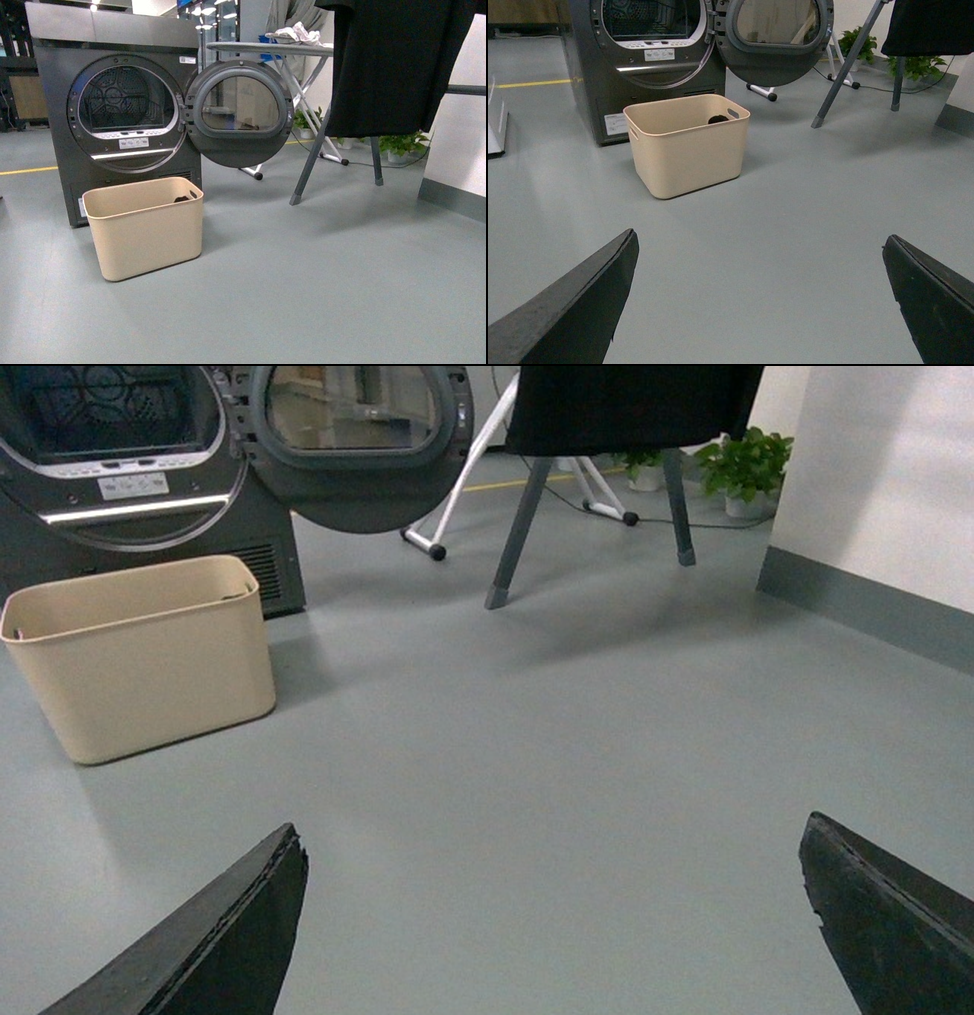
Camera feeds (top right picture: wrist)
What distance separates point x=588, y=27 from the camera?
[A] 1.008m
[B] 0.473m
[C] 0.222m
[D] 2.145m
A
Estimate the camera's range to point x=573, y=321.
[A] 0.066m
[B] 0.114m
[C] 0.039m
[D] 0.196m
A
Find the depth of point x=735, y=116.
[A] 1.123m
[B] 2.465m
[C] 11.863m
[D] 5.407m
A
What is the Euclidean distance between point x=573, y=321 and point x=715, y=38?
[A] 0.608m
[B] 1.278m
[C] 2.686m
B
